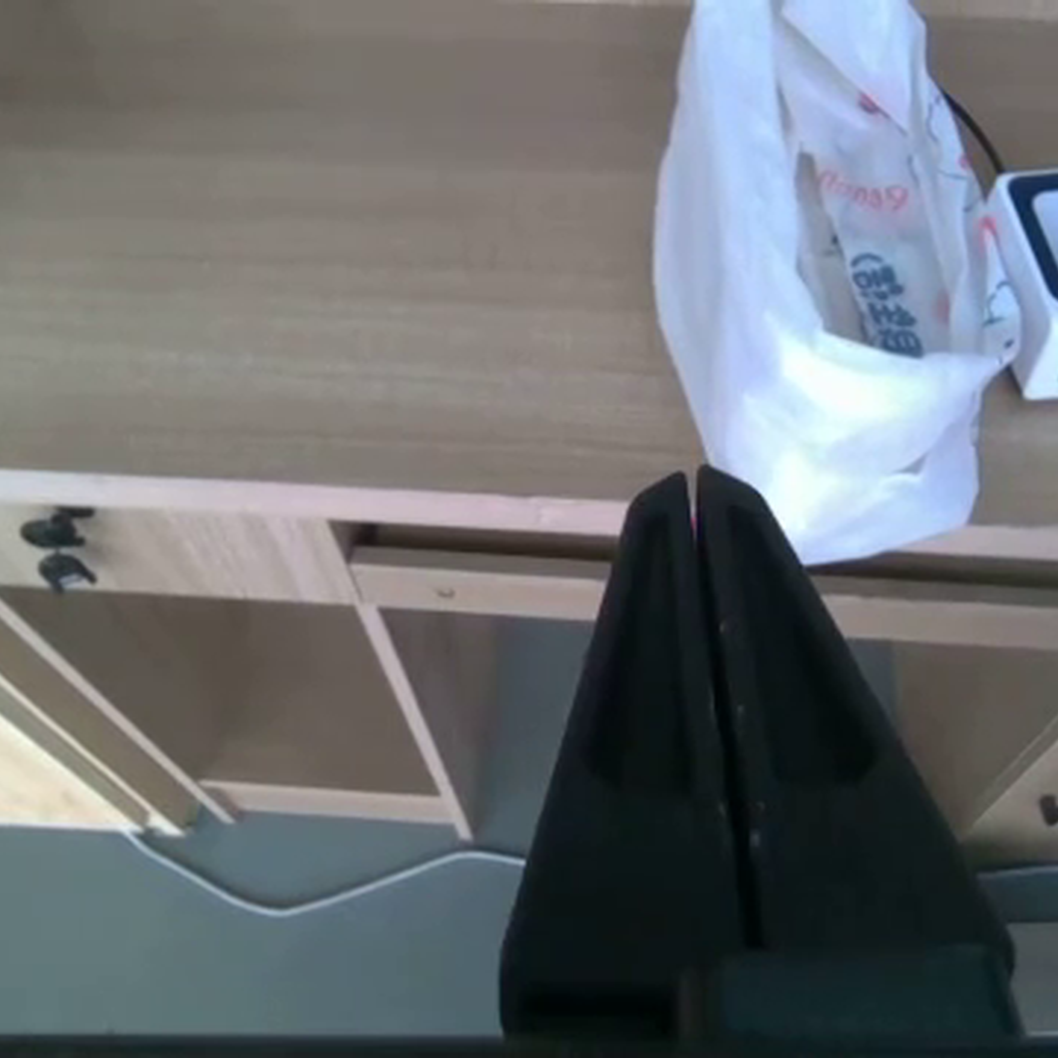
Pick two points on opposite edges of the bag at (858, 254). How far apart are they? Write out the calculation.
Actual span ≈ 18.8 cm
Edges: (658, 318), (983, 215)
Apparent span = sqrt((983 - 658)^2 + (318 - 215)^2) = 341 px
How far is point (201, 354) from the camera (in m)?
0.521
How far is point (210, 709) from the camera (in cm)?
98.5
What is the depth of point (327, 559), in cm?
55.0
